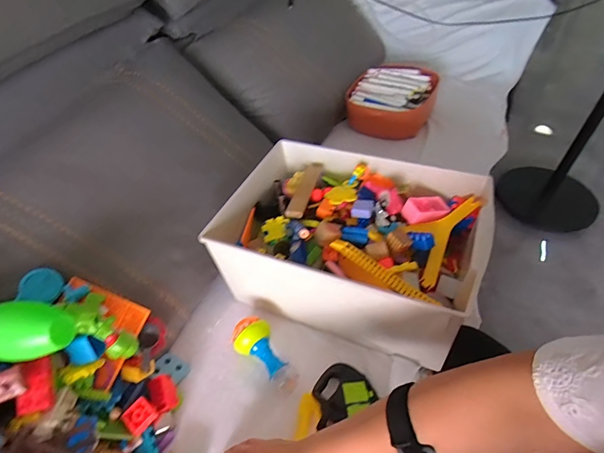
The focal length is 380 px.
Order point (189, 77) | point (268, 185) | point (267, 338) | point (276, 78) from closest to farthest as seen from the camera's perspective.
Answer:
1. point (267, 338)
2. point (268, 185)
3. point (189, 77)
4. point (276, 78)

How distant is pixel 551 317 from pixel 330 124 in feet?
2.922

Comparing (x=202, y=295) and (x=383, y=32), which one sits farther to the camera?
(x=383, y=32)

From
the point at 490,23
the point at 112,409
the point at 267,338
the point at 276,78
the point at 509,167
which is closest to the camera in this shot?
the point at 112,409

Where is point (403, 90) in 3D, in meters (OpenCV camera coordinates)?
(0.282, -0.377, 1.045)

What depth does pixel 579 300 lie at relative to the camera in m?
1.195

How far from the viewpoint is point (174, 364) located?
24.02 inches

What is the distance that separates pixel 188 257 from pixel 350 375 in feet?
1.075

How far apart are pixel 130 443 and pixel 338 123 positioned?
903 mm

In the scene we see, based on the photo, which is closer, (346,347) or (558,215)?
(346,347)

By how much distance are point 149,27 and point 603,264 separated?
1.553 meters

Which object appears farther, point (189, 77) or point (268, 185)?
point (189, 77)

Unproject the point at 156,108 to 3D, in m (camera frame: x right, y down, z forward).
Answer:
(-0.282, -0.229, 0.730)

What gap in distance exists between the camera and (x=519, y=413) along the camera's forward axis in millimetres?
301

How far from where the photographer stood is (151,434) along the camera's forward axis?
531 millimetres

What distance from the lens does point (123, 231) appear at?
2.010 ft

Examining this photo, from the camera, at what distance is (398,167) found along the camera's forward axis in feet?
2.256

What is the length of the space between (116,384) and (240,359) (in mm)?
183

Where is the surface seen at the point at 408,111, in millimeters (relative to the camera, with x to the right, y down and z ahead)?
(288, -311, 1017)

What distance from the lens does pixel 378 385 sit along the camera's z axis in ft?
1.836

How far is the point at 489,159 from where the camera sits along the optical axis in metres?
1.120

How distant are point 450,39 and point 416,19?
169mm

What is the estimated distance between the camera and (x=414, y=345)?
55.3cm
